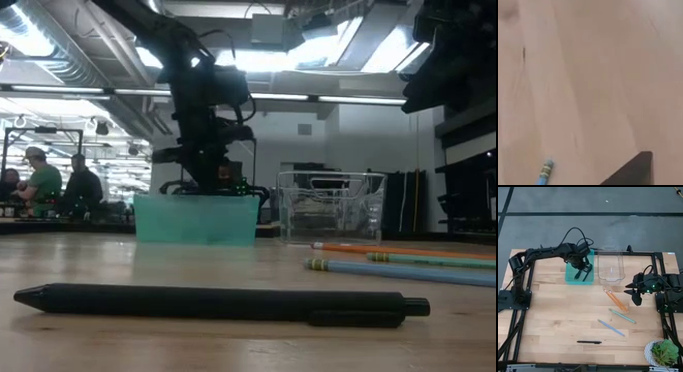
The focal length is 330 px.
Question: I need to know if the point at (680, 0) is closer than 280 millimetres to the camera. Answer yes or no.
Answer: no

Question: I need to know if the point at (525, 129) is closer than 300 millimetres to the camera. Answer yes or no.
Answer: no

Question: I need to know if the point at (523, 137) is closer than 230 millimetres to the camera. Answer yes or no.
Answer: no

Question: I need to know if the point at (580, 131) is closer than 200 millimetres to the camera. Answer yes or no.
Answer: no

Question: I need to know if the point at (641, 52) is closer than 200 millimetres to the camera. Answer yes or no.
Answer: no

Question: I need to know if the point at (531, 143) is closer than 900 millimetres to the camera. Answer yes or no.
Answer: yes

